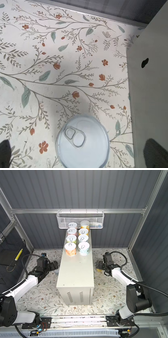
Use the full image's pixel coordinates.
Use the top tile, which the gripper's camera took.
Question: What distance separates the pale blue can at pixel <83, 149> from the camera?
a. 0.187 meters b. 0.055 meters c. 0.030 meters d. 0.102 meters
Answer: a

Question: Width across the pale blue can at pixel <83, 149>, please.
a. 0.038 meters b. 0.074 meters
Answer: b

